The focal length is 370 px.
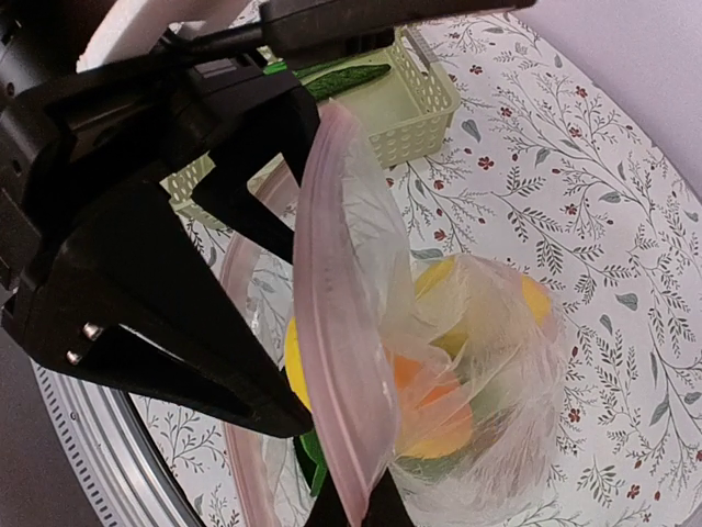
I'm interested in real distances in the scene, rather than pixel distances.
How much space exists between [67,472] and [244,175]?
19.08 inches

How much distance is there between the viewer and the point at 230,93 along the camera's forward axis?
91 millimetres

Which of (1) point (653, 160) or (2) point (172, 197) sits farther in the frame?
(1) point (653, 160)

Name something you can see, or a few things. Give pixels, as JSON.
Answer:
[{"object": "pinkish zipper", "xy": [339, 362]}]

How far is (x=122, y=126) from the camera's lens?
6.8cm

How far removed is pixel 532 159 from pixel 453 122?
0.10 m

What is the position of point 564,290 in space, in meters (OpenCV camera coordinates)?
(0.212, 0.029, 0.333)

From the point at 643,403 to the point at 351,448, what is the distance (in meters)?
0.39

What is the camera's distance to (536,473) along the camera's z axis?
0.935 ft

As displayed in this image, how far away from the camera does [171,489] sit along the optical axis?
32.1 cm

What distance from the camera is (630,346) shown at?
0.31 metres

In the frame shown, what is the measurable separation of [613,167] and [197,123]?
0.45 meters

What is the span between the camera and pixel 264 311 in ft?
1.19

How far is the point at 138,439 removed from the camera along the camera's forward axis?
13.36 inches

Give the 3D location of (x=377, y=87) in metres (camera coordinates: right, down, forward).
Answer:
(0.031, -0.210, 0.419)

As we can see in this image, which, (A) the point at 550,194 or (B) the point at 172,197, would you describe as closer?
(B) the point at 172,197

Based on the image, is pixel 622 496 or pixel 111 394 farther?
pixel 111 394

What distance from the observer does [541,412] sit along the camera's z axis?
288 millimetres
